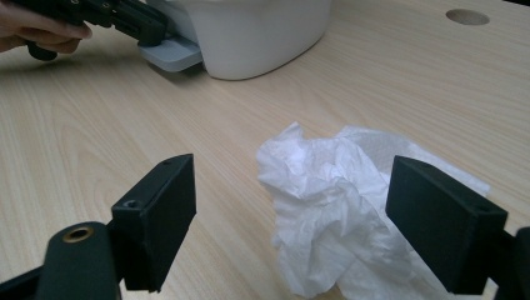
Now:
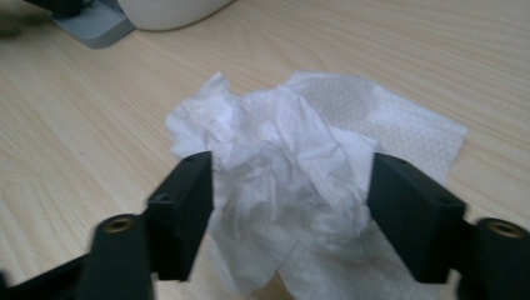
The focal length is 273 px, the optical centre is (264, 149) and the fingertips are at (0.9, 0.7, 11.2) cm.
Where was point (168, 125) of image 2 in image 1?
[257, 158]
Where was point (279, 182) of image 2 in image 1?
[351, 207]
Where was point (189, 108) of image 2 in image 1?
[270, 146]
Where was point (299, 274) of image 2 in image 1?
[358, 282]
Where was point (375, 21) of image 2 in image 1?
[409, 90]
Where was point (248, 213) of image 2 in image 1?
[322, 229]
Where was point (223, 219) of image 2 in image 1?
[296, 234]
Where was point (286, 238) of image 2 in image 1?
[347, 253]
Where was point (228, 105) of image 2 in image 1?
[299, 147]
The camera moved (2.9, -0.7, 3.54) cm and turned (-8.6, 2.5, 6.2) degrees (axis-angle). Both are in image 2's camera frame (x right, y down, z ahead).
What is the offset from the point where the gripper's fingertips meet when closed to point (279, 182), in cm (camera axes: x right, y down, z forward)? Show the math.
Same point in image 1: (351, 207)
Lens distortion: small
With the camera's turn undone = (351, 207) rotated by (8.6, -2.5, -6.2) degrees = (340, 156)
Shift in x = 340 - 279 = 61 px
Pixels from centre = 340 - 264 = 76 px
Depth = (focal length * move right - pixels from centre * move ahead) / shift = (273 * 2.9 - 76 * 3.54) / 61 = (791.7 - 269.04) / 61 = 522.66 / 61 = 8.6 cm
Right of the camera = (x - centre x) * depth / focal length = (279 - 264) * 8.6 / 273 = 0.5 cm
Down from the camera = (y - centre y) * depth / focal length = (182 - 149) * 8.6 / 273 = 1.0 cm
From the fingertips = (right, down, depth) - fingertips = (0.5, 1.0, 8.6) - (0.9, 0.7, 11.2) = (-0.4, 0.3, -2.6) cm
Between the fingers? maybe
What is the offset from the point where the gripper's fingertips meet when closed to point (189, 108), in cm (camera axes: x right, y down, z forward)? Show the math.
Same point in image 1: (270, 146)
Lens distortion: small
With the camera's turn undone = (270, 146) rotated by (8.6, -2.5, -6.2) degrees = (255, 105)
Shift in x = 255 - 189 = 66 px
Pixels from centre = 255 - 264 = -9 px
Depth = (focal length * move right - pixels from centre * move ahead) / shift = (273 * 2.9 - (-9) * 3.54) / 66 = (791.7 - (-31.86)) / 66 = 823.56 / 66 = 12.5 cm
Right of the camera = (x - centre x) * depth / focal length = (189 - 264) * 12.5 / 273 = -3.4 cm
Down from the camera = (y - centre y) * depth / focal length = (108 - 149) * 12.5 / 273 = -1.9 cm
From the fingertips = (right, down, depth) - fingertips = (-3.4, -1.9, 12.5) - (0.9, 0.7, 11.2) = (-4.3, -2.6, 1.3) cm
Between the fingers? no
